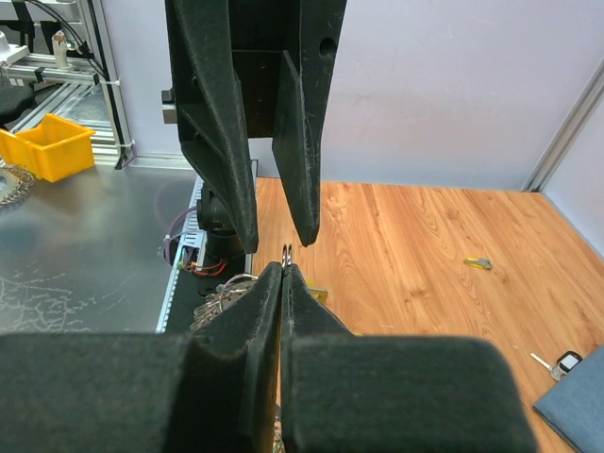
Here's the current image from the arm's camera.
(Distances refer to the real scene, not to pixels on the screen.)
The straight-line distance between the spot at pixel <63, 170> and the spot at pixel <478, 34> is 0.874 metres.
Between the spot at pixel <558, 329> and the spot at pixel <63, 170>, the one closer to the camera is the spot at pixel <558, 329>.
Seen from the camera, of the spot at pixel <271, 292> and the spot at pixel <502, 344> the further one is the spot at pixel <502, 344>.
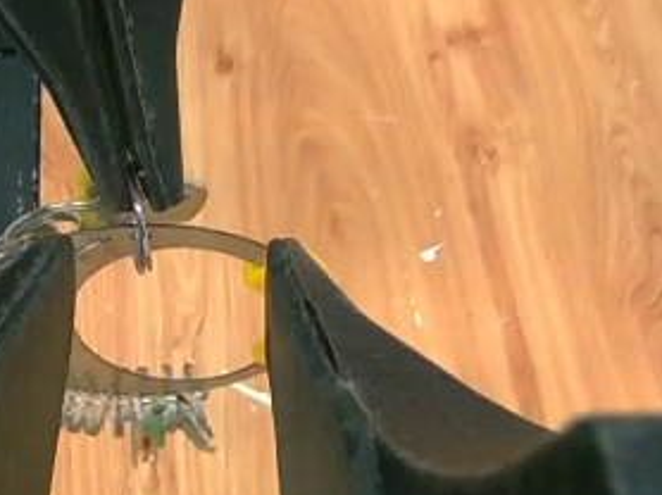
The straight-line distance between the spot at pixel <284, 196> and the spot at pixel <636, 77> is 0.270 metres.
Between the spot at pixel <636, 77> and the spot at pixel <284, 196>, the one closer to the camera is the spot at pixel <284, 196>.
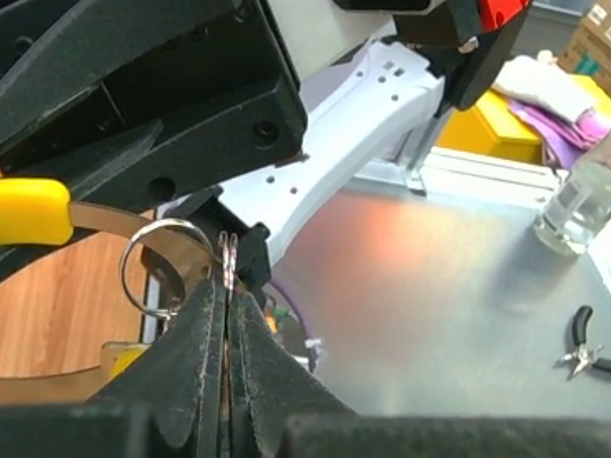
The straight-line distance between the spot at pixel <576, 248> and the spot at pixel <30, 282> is 0.601 metres.
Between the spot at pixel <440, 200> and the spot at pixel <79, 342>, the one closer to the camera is the spot at pixel <79, 342>.
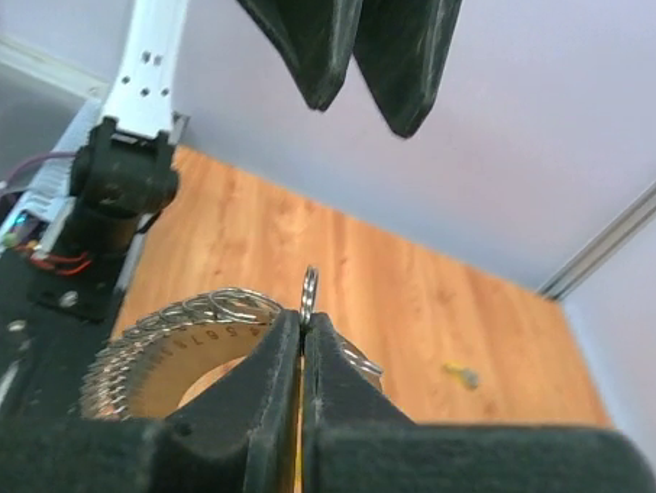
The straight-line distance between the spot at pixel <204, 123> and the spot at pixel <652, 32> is 0.638 metres.
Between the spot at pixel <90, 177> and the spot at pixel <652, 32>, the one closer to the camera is the spot at pixel <90, 177>.
